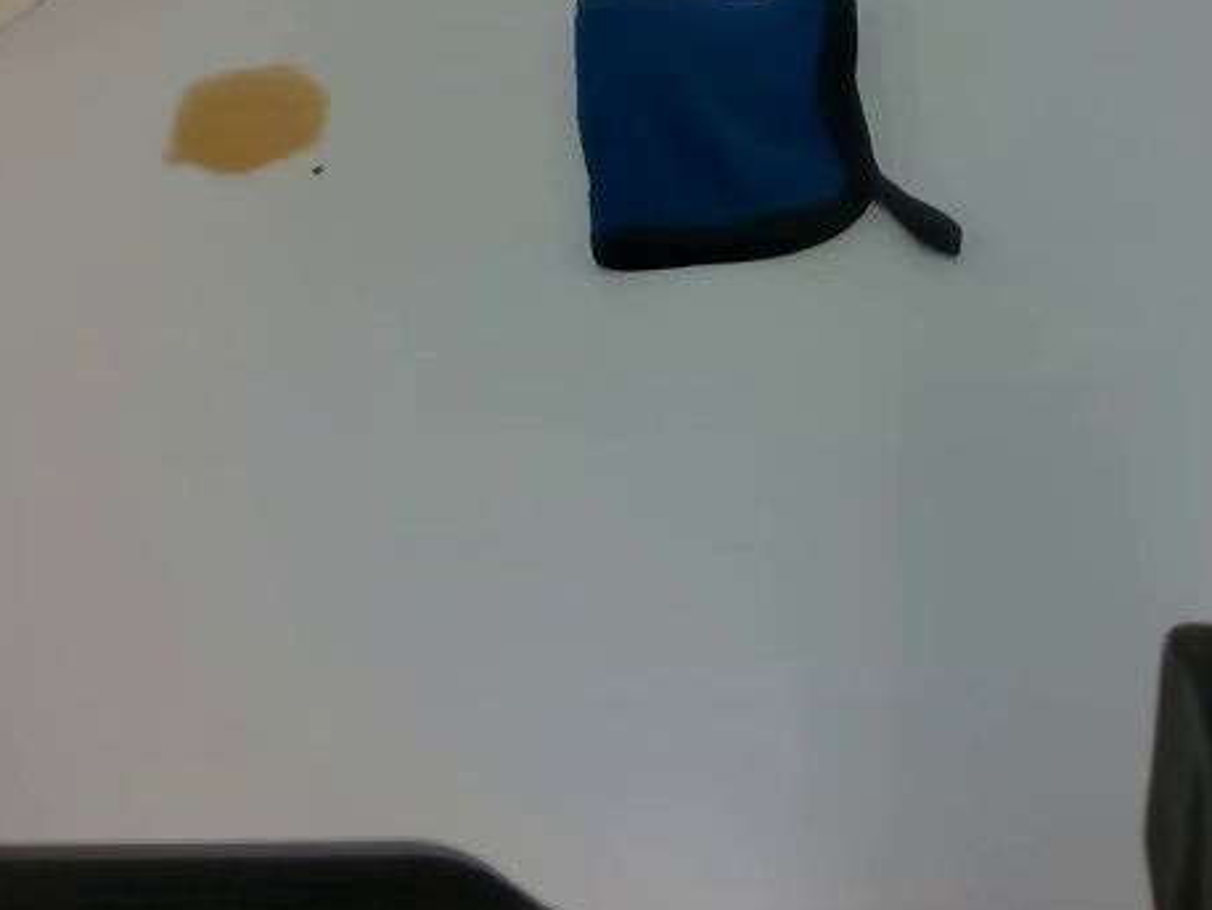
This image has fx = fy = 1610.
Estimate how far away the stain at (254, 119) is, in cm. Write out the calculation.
True size ≈ 5.8 cm
Edges: (172, 129), (327, 111)
Size in pixels = sqrt((327 - 172)^2 + (129 - 111)^2) = 156 px
Depth = focal length * true size / size in pixels = 1610 * 5.8 / 156 = 59.9 cm
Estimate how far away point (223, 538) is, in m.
0.518
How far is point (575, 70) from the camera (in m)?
0.613
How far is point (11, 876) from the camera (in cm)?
46.6
